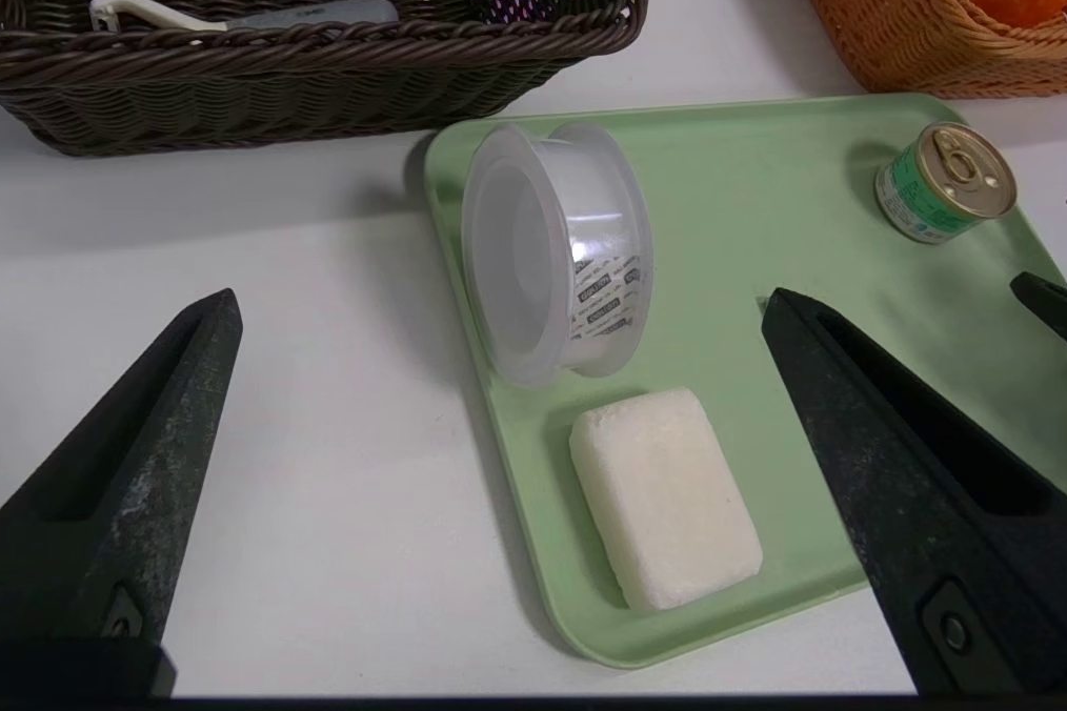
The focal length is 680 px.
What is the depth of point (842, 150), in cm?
42.4
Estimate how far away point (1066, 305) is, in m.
0.34
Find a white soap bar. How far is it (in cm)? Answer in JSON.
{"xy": [655, 475], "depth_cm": 28.4}
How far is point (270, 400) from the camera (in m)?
0.29
